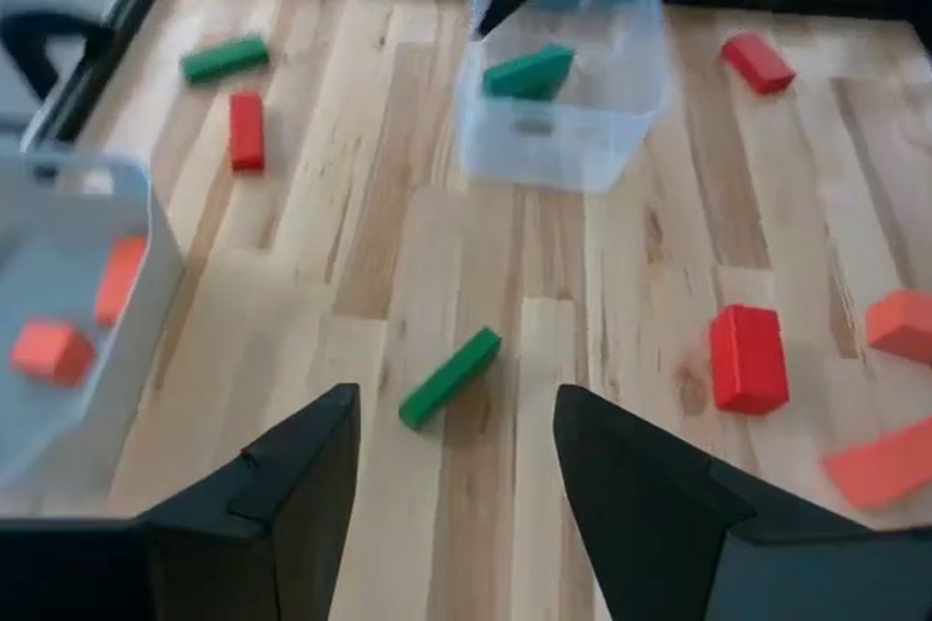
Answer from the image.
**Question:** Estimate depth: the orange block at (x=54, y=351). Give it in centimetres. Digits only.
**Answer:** 33

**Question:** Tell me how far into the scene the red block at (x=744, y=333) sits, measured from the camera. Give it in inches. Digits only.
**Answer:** 13

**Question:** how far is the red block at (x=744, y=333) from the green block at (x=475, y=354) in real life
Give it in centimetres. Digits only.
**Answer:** 16

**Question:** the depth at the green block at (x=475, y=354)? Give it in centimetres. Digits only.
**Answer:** 33

